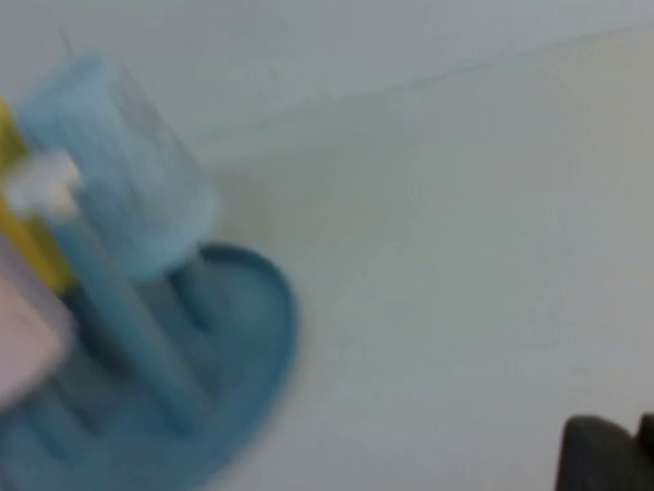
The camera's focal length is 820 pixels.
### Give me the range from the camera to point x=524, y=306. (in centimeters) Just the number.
39.3

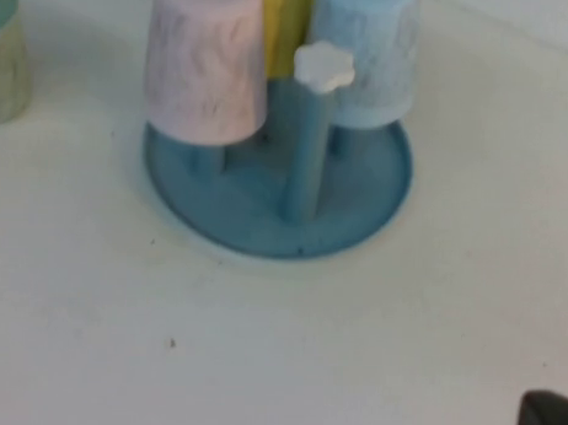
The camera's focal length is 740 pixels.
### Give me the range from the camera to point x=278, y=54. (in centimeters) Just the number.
48.6

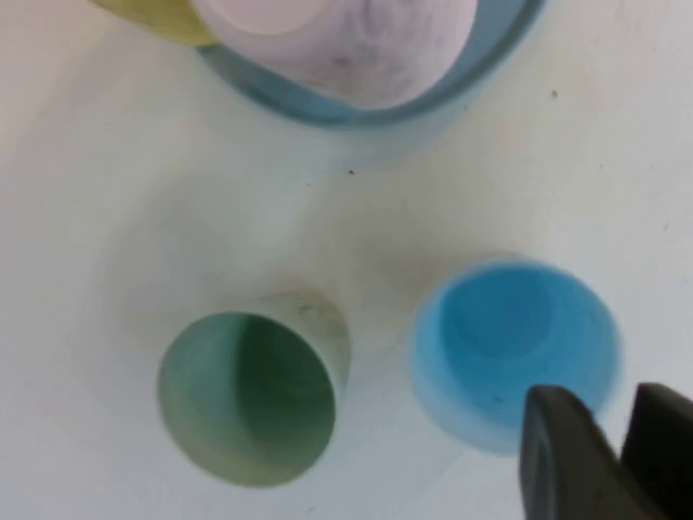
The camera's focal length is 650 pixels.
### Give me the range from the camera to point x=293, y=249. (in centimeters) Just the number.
34.2

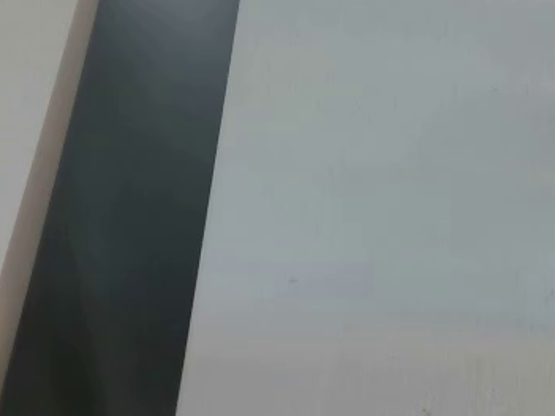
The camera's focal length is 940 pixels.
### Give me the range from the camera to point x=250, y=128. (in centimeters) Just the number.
39.9

